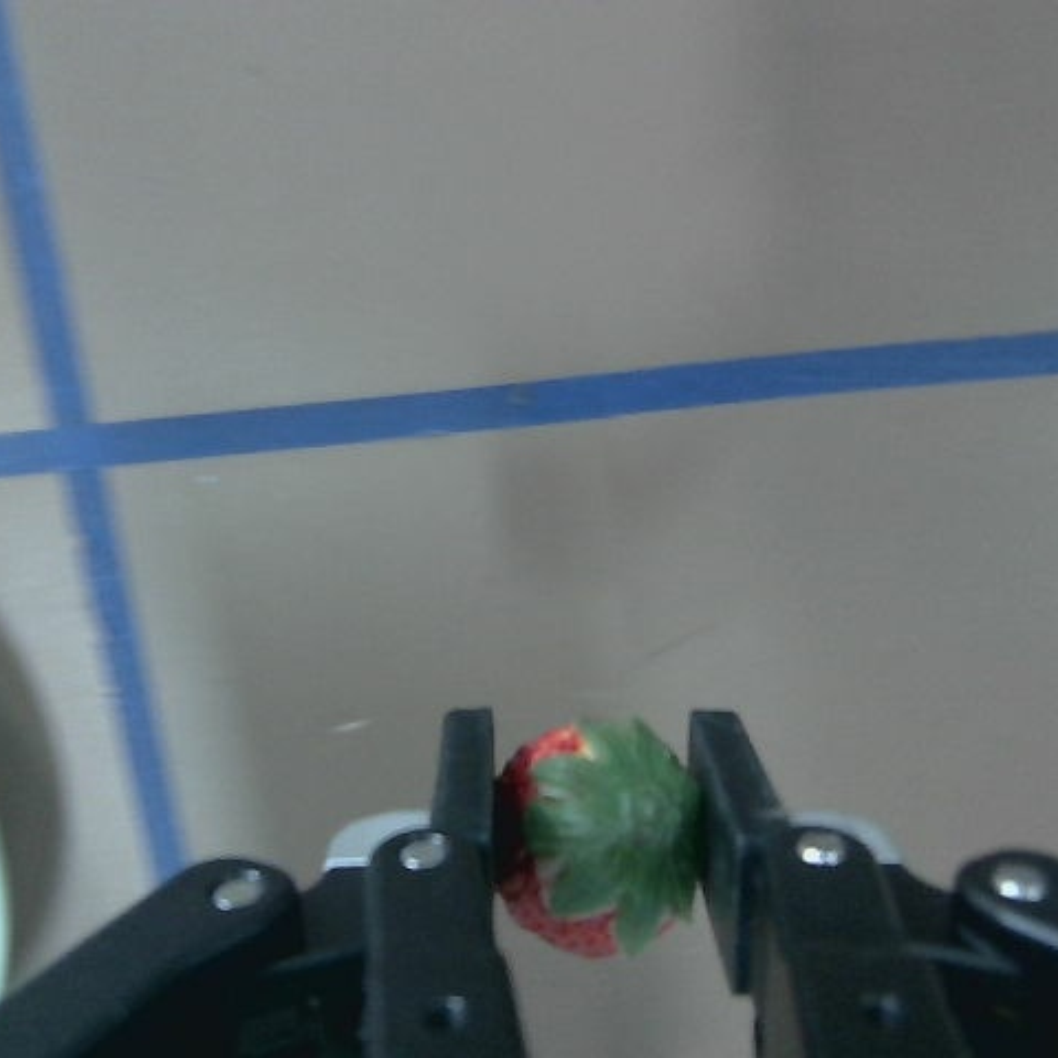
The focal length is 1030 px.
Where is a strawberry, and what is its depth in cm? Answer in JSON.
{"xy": [598, 799], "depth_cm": 14.5}
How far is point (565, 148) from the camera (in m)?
0.22
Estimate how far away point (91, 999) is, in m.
0.09
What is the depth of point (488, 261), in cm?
22.3
